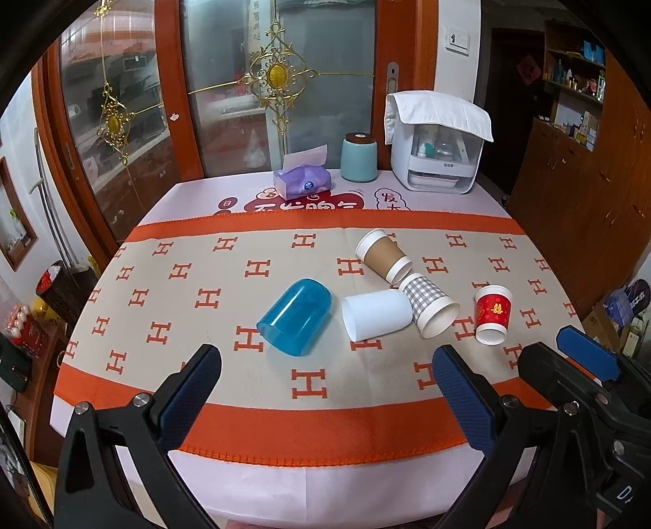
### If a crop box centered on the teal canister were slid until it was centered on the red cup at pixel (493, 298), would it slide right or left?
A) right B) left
A

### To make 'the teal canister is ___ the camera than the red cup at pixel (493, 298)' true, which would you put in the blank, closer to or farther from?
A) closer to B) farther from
B

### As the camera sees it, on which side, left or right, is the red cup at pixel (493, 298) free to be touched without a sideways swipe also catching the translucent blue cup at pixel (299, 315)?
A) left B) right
B

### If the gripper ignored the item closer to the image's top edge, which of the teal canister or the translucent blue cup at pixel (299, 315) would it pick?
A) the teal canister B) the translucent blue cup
B

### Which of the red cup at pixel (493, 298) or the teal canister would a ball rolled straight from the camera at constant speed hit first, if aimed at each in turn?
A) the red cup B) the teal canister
A

